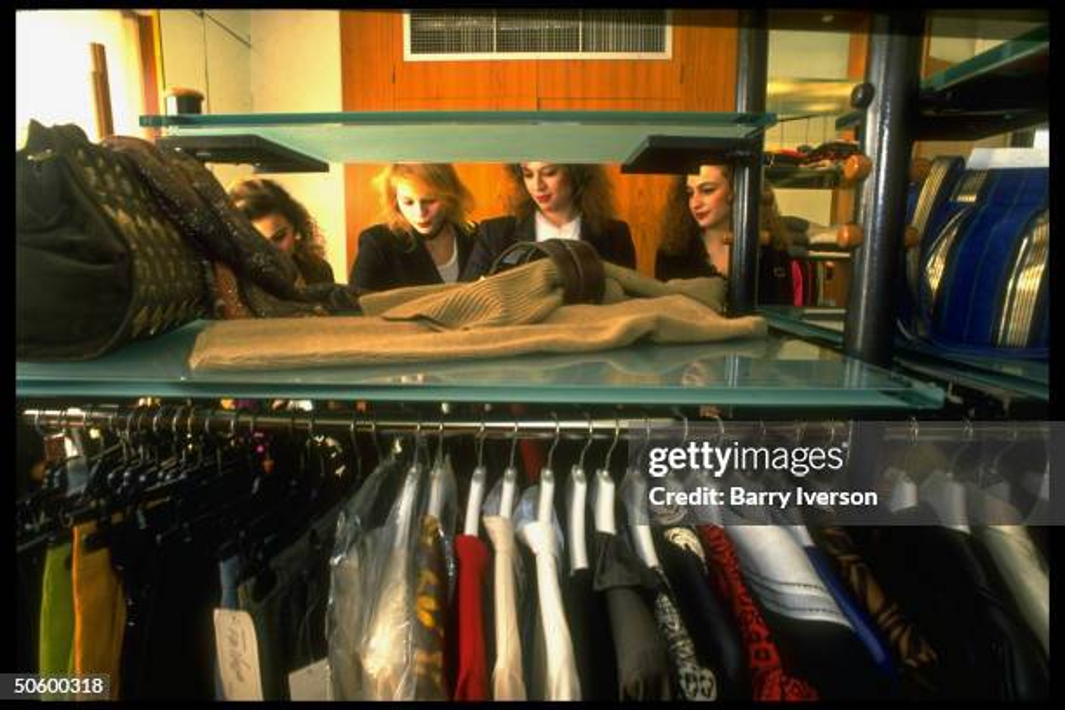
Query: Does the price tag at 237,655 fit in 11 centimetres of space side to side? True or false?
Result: True.
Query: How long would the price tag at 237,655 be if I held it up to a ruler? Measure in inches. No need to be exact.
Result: ~5 inches.
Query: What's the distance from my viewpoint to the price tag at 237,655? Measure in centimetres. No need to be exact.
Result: ~91 centimetres.
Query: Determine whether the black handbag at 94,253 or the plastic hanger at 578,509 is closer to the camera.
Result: The black handbag.
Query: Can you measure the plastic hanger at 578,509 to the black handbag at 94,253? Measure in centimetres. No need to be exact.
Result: ~66 centimetres.
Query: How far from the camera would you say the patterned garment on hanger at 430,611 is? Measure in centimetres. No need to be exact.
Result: ~86 centimetres.
